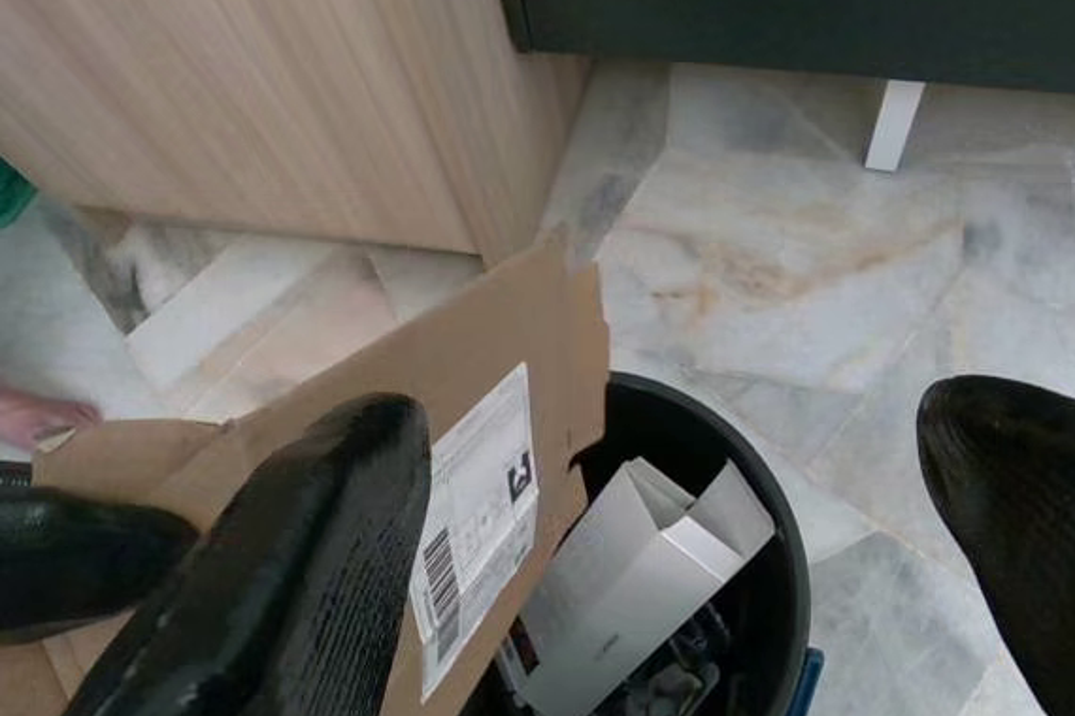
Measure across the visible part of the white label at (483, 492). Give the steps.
Real size ≈ 11.2 cm
Opposite edges: (457, 655), (502, 378)
Apparent size = √((502 − 457)² + (655 − 378)²) = 281 px
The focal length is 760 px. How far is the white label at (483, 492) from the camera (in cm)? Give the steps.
Distance = focal length × real size ÷ apparent size = 760 × 11.2 ÷ 281 = 30.3 cm
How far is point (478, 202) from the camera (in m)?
0.739
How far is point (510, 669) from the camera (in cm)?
64.0
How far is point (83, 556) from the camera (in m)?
0.133
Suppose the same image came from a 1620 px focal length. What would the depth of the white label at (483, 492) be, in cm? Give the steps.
Distance = focal length × real size ÷ apparent size = 1620 × 11.2 ÷ 281 = 64.6 cm
